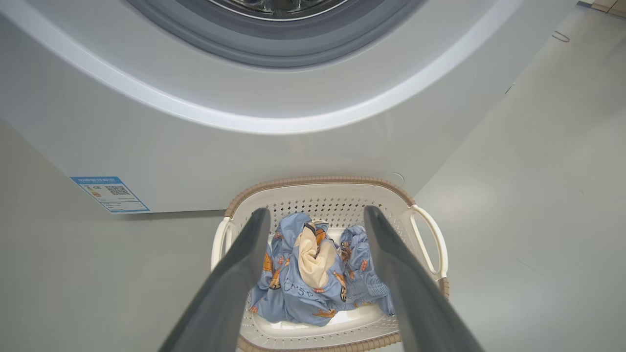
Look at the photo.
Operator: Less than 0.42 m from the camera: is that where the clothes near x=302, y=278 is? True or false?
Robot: true
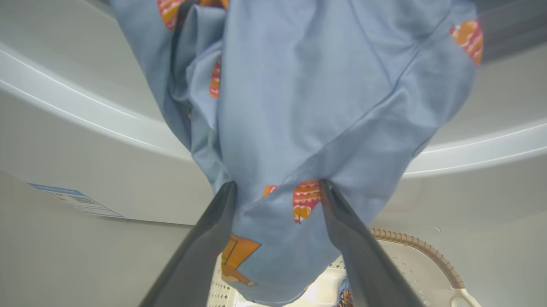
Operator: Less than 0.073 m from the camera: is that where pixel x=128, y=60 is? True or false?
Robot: false
